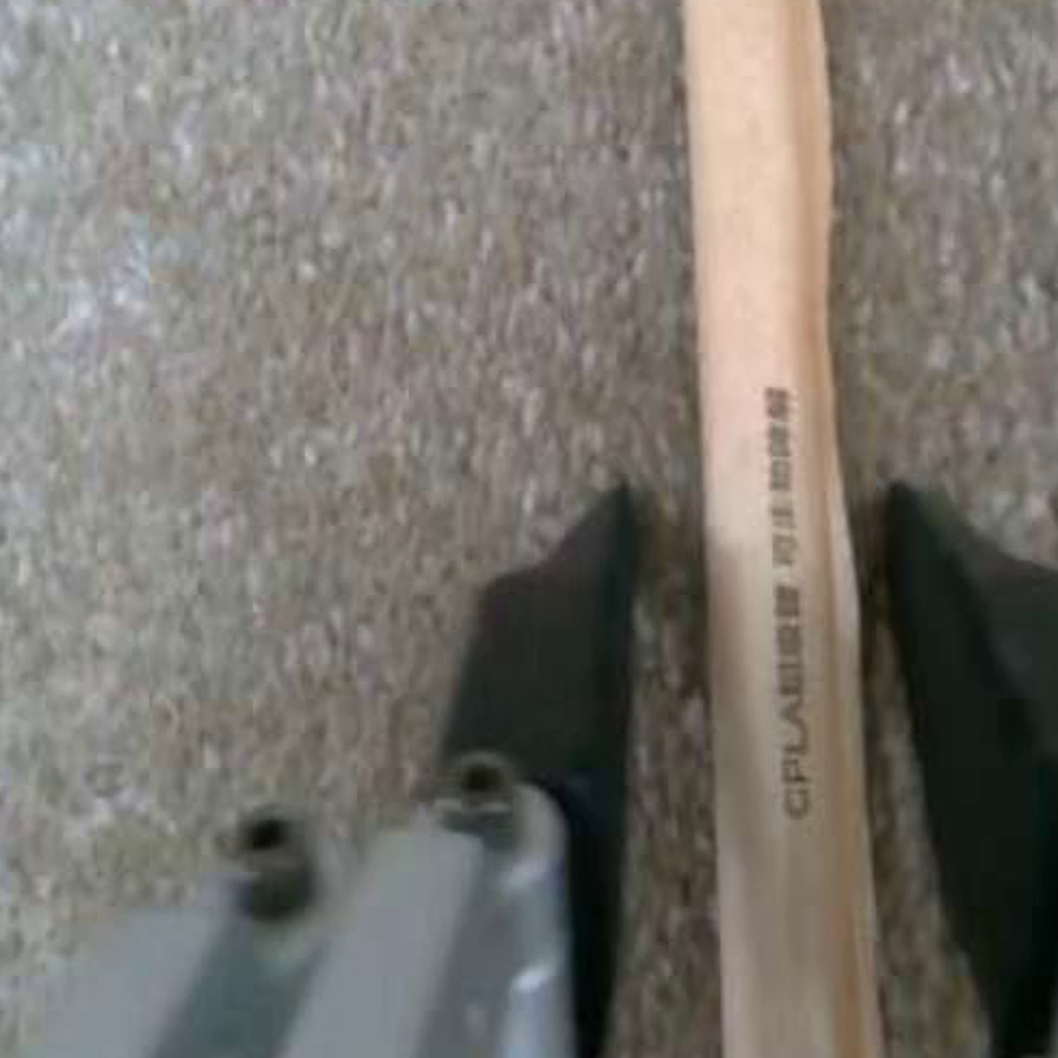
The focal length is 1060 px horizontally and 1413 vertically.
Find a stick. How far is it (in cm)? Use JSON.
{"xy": [766, 340], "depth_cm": 12.1}
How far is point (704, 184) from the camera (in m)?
0.13
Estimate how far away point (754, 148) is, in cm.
12.5
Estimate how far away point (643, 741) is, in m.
0.14
